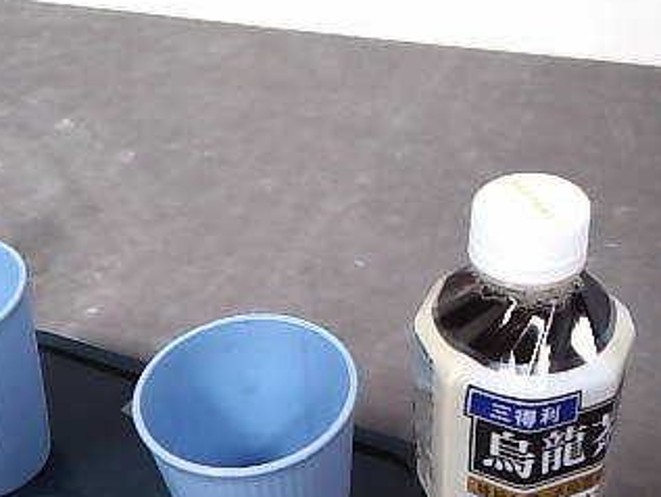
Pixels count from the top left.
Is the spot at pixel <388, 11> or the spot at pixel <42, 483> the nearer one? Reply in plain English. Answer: That would be the spot at pixel <42, 483>.
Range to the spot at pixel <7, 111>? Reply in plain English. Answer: 0.746 meters.
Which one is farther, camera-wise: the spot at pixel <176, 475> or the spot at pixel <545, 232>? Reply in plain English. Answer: The spot at pixel <176, 475>.
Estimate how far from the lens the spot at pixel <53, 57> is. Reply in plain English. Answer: 0.820 meters or so.
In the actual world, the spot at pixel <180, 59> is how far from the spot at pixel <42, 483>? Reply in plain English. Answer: It's about 0.450 meters.
